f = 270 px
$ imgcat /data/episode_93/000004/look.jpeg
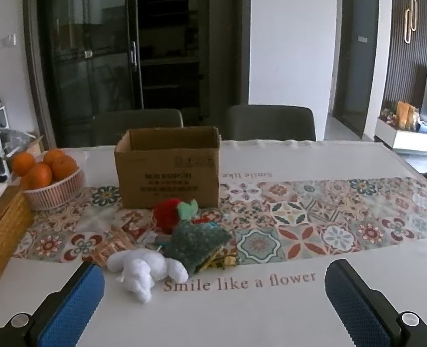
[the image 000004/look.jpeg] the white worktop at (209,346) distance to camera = 33.3 cm.
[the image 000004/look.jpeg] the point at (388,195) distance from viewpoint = 66.6 cm.
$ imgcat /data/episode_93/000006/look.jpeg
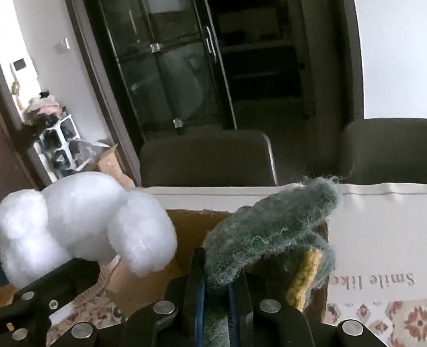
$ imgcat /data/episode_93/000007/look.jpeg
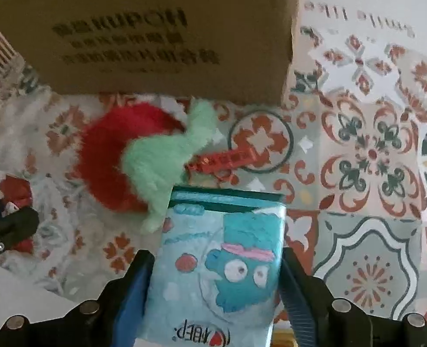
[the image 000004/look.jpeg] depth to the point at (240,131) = 102.4 cm.
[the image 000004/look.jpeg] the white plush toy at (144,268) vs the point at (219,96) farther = The point at (219,96).
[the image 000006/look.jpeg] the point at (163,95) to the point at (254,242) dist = 163.0 cm.
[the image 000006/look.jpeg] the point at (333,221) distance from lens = 47.3 cm.
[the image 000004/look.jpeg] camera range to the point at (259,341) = 33.8 cm.
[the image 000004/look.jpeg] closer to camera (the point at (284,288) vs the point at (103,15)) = The point at (284,288).
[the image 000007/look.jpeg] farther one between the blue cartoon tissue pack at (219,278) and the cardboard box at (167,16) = The cardboard box.
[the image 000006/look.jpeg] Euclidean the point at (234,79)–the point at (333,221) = 278.0 cm.
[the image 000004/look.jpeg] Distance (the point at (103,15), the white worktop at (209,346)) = 191.8 cm.
